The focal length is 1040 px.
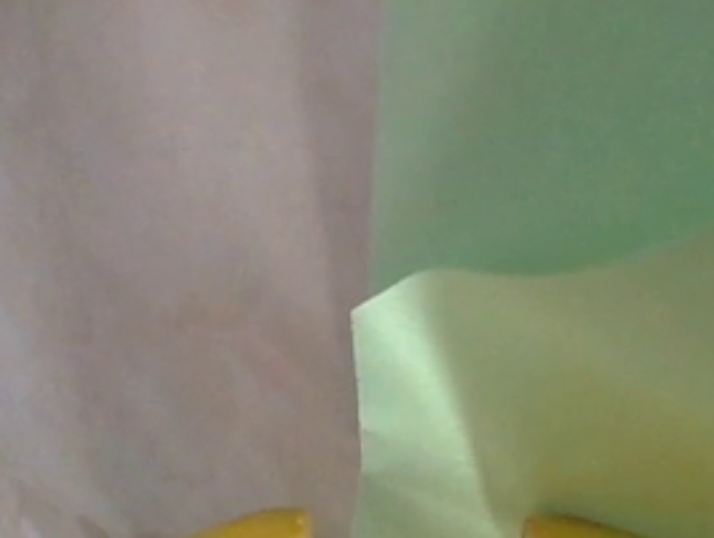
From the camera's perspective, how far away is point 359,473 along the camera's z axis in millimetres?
107

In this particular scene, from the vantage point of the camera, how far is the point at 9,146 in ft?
0.463

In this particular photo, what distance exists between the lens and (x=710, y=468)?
0.259 ft

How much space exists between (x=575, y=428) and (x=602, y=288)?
0.013m

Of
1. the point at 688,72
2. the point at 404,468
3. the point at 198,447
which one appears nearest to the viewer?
the point at 688,72

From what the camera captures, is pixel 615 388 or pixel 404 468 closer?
pixel 615 388

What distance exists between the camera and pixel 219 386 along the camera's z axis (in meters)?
0.124

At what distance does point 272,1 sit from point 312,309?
31mm

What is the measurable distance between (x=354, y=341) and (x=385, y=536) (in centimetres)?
2.1

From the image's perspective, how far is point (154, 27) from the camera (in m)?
0.109

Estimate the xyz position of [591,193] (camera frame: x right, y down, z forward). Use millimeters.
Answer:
(18, -6, 78)

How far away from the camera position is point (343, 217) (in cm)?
9.8

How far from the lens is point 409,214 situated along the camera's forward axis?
91 millimetres

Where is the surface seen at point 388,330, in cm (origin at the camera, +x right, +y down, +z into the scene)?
(0.3, 0.6, 9.8)

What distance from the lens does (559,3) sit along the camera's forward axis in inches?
2.90

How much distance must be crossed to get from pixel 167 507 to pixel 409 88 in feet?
0.262

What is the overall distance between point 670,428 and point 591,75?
0.092ft

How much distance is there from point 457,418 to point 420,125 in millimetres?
27

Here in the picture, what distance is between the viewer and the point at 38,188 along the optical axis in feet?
0.457

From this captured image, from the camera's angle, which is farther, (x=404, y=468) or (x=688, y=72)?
(x=404, y=468)

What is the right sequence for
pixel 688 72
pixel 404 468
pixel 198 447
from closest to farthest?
1. pixel 688 72
2. pixel 404 468
3. pixel 198 447

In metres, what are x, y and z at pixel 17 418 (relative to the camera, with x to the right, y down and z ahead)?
(-0.053, 0.023, 0.170)
